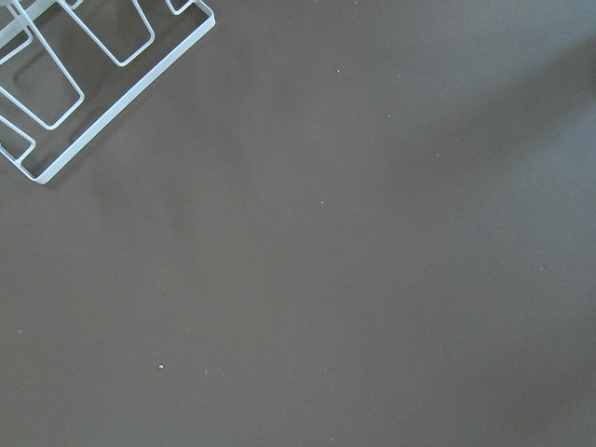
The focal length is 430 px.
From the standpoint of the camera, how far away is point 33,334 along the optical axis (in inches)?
14.59

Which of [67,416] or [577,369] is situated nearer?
[67,416]

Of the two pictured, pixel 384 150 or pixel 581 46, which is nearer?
pixel 384 150

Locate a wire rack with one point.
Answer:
(66, 85)

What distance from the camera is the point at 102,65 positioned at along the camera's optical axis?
0.41m

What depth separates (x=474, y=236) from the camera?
40.4 centimetres

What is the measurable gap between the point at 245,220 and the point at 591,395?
35.1cm

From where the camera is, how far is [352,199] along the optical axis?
15.88 inches

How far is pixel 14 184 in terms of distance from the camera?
0.39 metres

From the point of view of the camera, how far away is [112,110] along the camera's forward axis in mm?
403

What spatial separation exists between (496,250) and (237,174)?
0.25m

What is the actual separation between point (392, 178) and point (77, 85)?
1.013 feet

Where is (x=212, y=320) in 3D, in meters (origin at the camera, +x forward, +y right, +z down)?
(0.380, -0.075, 0.083)

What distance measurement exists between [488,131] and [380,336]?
223 millimetres

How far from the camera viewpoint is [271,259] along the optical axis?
391 millimetres

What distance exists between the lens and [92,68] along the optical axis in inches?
16.10

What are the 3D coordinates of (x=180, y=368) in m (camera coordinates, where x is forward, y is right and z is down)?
(0.373, -0.102, 0.122)

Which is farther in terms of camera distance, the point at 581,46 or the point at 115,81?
the point at 581,46
